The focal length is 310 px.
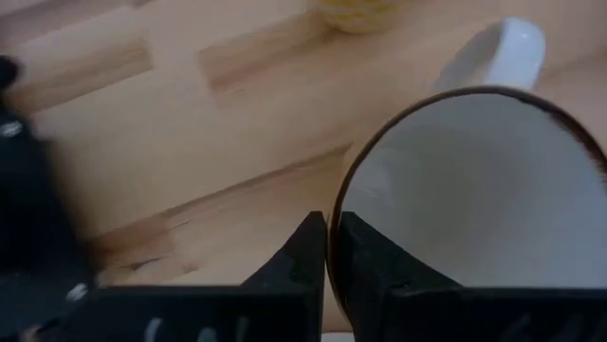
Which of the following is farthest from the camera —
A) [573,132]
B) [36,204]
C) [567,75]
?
[567,75]

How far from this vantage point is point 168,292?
0.04 m

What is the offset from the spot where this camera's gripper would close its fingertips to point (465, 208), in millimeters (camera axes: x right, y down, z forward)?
(51, -6, 8)

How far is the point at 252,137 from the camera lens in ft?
0.68

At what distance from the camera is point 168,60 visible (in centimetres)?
20.4

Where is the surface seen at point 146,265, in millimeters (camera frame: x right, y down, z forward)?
(-112, 64, 214)

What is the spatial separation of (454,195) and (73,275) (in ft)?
0.72

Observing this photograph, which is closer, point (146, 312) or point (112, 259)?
point (146, 312)

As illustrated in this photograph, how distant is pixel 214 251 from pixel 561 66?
27.0 cm

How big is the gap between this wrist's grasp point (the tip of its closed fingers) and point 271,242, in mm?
114

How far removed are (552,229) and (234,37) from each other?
19.9 centimetres

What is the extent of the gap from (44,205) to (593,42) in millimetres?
372

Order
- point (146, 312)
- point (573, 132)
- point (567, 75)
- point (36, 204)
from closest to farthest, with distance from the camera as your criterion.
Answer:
point (146, 312) → point (573, 132) → point (36, 204) → point (567, 75)

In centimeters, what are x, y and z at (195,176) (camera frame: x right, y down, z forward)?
(-7.5, 0.1, 21.0)

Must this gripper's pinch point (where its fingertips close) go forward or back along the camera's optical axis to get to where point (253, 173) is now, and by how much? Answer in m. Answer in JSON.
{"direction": "forward", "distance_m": 0.101}

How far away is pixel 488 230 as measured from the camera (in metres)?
0.12

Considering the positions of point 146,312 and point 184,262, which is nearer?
point 146,312

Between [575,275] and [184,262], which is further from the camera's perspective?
[184,262]

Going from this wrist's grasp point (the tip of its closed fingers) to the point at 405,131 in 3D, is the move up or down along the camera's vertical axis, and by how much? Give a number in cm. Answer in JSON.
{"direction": "up", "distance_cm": 3.4}

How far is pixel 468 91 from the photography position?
10.1cm

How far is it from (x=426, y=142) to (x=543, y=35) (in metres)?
0.17

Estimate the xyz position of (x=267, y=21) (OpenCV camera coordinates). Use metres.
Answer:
(-0.025, -0.101, 0.203)

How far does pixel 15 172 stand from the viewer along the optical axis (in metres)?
0.18

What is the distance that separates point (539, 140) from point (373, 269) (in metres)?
0.08

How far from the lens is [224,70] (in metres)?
0.20

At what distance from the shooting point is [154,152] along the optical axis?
0.682 ft

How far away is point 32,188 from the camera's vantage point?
0.608 feet
